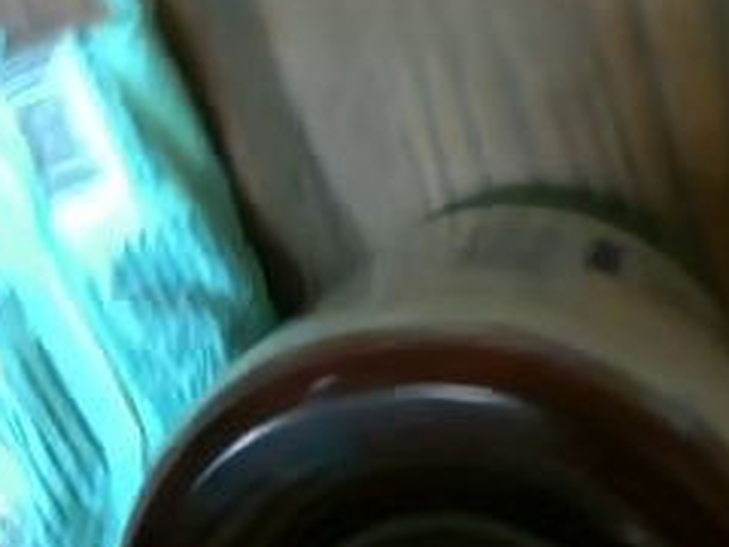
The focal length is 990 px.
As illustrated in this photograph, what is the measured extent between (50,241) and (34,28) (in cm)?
4.4

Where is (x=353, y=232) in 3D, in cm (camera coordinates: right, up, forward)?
(-0.1, 0.7, 16.8)

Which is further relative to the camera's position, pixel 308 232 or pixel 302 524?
pixel 308 232

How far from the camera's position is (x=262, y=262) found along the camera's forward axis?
173 millimetres

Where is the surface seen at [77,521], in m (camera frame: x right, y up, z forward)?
(-0.044, -0.038, 0.163)

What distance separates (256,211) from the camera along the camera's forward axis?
0.172m

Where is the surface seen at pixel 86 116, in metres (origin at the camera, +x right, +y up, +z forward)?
(-0.041, 0.024, 0.152)

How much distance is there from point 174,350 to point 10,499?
39mm

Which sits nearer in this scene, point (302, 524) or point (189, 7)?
point (302, 524)

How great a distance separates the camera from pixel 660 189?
0.499 feet

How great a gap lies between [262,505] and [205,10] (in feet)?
0.340

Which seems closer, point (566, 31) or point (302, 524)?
point (302, 524)

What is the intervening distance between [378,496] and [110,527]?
0.293 feet

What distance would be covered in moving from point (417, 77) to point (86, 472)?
81 millimetres

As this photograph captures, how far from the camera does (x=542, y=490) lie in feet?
0.266

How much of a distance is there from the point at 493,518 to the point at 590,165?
8.5 cm

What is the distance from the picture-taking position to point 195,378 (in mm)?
154

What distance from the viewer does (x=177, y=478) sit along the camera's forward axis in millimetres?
90

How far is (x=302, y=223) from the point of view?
0.170 m

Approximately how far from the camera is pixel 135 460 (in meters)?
0.159

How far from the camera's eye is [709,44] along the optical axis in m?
0.145
